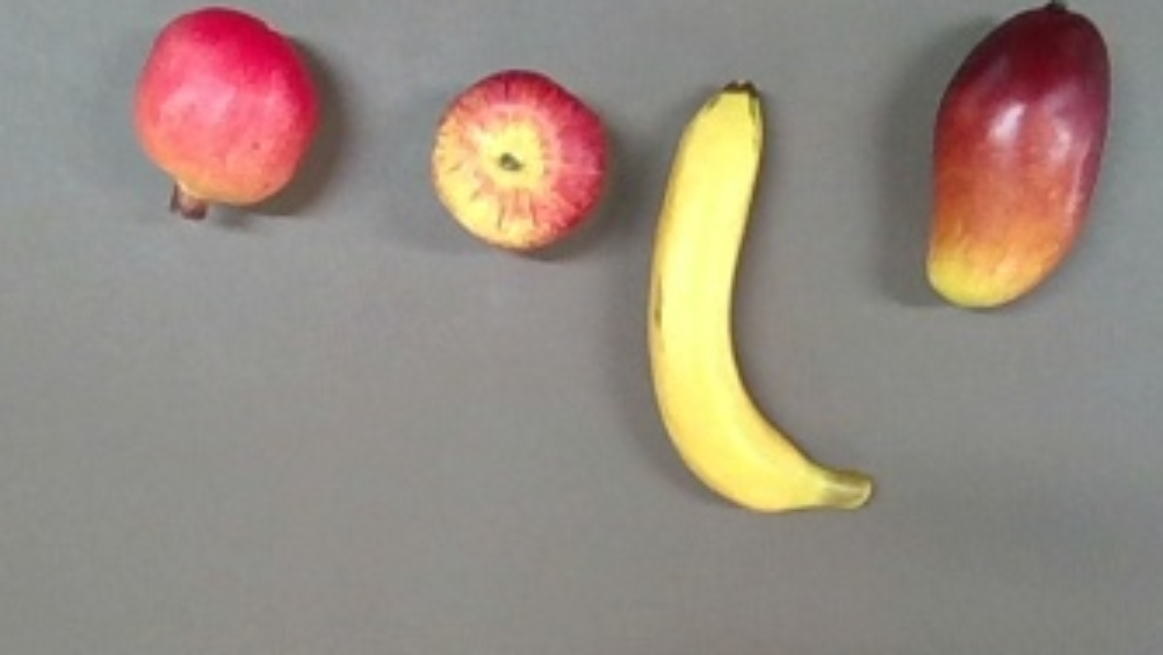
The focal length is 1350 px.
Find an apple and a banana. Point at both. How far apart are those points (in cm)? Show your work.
Apple: pixel (520, 162), depth ≈ 54.8 cm
Banana: pixel (719, 304), depth ≈ 58.1 cm
Difference in the image plane ≈ 10.0 cm
Depth difference = 58.1 − 54.8 = 3.3 cm
Distance = √(difference in the image plane² + depth difference²) = √(10.0² + 3.3²) = 10.5 cm
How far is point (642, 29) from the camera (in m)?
0.594
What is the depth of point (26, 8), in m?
0.614
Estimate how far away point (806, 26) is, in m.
0.588
